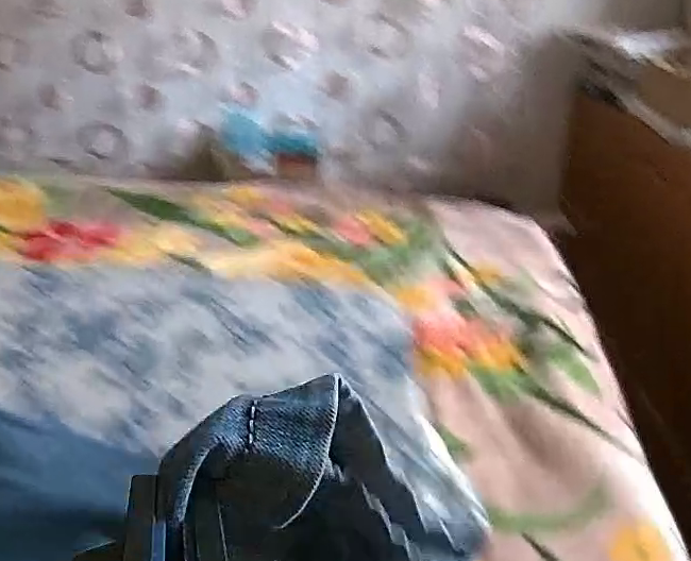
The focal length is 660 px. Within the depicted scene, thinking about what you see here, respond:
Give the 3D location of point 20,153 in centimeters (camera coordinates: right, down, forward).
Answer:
(-115.1, -48.6, 214.3)

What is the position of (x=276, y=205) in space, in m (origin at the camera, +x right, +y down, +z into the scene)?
(-0.151, -0.169, 1.472)

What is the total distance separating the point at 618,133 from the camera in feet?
6.126

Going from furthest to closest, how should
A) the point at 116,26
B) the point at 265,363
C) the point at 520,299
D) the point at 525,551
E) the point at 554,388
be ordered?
the point at 116,26, the point at 520,299, the point at 554,388, the point at 525,551, the point at 265,363

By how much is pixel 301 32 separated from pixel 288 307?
5.764ft

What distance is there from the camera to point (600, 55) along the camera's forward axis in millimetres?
1996

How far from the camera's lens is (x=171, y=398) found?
15.97 inches

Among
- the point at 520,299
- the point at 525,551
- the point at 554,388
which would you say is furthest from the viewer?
the point at 520,299

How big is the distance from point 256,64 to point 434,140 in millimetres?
648

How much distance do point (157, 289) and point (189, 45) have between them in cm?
175.0

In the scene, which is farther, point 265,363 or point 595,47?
point 595,47

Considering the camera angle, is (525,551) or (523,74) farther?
(523,74)

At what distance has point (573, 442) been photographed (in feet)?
2.694

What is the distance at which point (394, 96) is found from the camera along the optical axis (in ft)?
7.103

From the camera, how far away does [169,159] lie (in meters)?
2.213

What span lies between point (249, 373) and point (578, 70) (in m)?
2.095

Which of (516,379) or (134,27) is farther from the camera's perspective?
(134,27)

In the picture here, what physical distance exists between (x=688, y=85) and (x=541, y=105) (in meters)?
0.695

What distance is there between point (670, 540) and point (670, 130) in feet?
4.108

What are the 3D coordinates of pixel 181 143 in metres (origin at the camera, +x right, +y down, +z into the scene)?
(-0.553, -0.480, 2.196)

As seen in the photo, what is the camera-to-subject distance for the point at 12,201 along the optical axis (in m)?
1.349

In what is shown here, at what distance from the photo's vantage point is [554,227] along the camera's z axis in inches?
87.81

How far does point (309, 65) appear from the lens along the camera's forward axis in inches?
83.97
